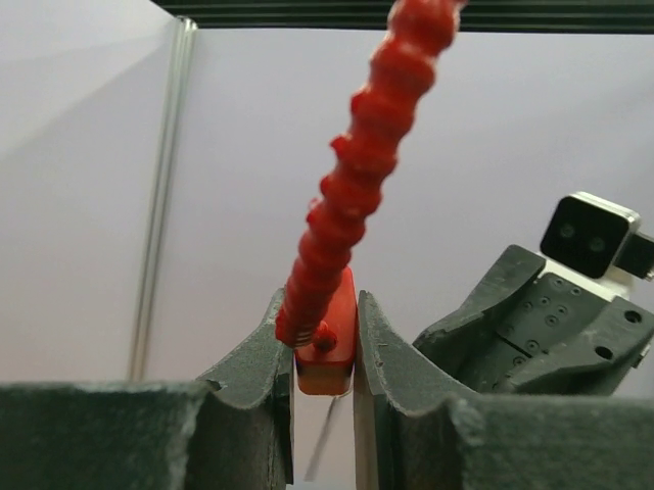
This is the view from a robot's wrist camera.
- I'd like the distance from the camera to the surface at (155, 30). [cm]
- 92.8 cm
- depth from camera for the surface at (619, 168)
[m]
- 0.695 m
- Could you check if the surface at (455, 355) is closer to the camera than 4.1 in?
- no
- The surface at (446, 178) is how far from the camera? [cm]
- 79.3 cm
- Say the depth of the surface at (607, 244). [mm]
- 244 mm
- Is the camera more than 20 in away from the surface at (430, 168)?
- yes
